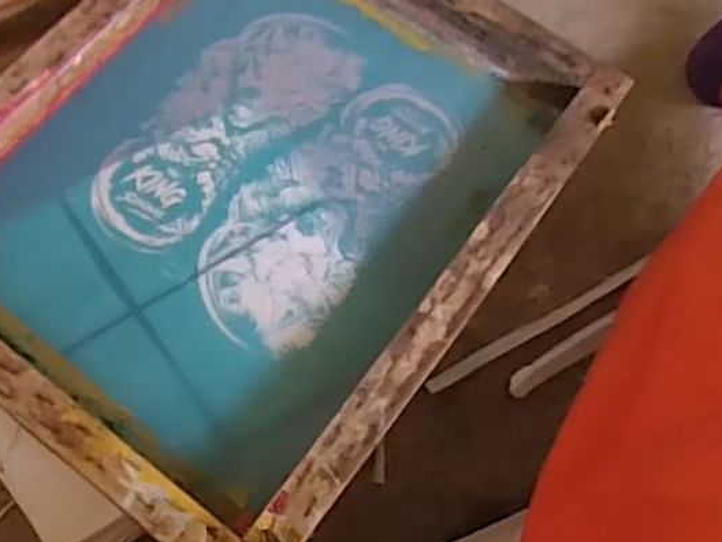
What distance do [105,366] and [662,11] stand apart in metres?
0.611

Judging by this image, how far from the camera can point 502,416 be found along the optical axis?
2.139 feet

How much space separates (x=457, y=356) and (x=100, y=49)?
37.3 centimetres

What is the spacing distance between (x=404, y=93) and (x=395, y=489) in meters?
0.305

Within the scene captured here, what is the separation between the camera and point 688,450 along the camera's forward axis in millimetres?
489

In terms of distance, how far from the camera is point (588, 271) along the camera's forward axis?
28.26 inches

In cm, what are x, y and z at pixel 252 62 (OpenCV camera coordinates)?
(-8.6, -16.0, 60.4)

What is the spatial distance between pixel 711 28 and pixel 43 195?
60.3 cm

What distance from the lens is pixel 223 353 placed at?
51.7cm

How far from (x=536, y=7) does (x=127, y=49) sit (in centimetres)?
40.4

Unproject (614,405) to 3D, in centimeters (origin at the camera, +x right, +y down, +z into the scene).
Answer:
(15.6, 8.6, 53.7)

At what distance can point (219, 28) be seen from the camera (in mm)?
611

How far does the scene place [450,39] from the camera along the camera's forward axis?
634 mm

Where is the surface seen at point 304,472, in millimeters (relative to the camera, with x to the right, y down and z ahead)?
(-35, 119, 464)

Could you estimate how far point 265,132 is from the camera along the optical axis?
1.898 feet

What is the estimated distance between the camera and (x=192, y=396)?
1.663ft

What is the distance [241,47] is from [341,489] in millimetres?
342

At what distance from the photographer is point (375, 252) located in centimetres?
56.3
